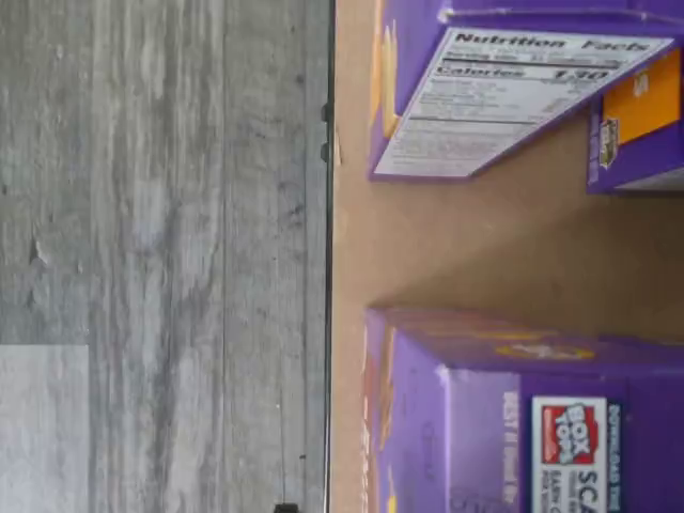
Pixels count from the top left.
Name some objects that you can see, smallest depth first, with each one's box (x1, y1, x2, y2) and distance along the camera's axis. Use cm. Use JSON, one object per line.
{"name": "purple cardboard box", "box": [362, 309, 684, 513], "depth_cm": 10.9}
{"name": "purple cardboard box", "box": [369, 0, 684, 180], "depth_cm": 14.9}
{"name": "purple cardboard box", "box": [587, 50, 684, 193], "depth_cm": 26.1}

